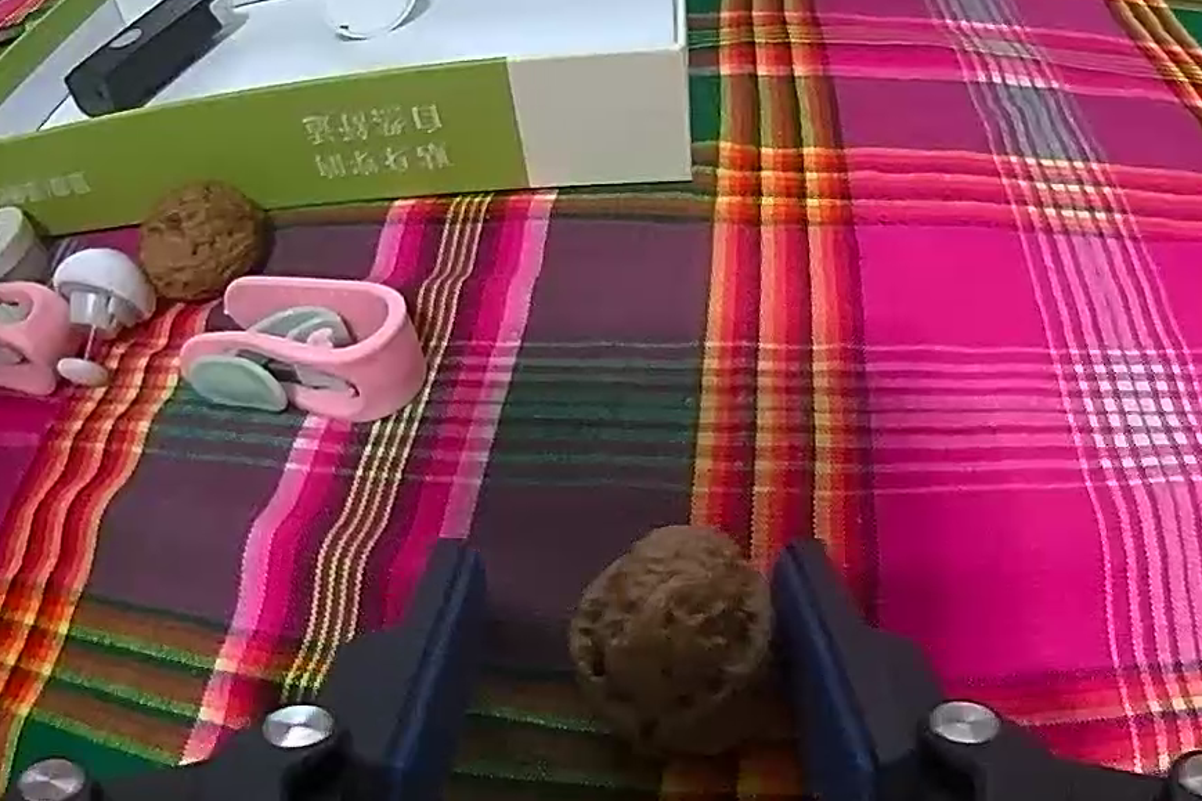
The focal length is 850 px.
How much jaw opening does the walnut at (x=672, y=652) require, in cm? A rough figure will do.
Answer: 3 cm.
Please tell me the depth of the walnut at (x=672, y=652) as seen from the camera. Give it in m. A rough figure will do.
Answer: 0.10 m.
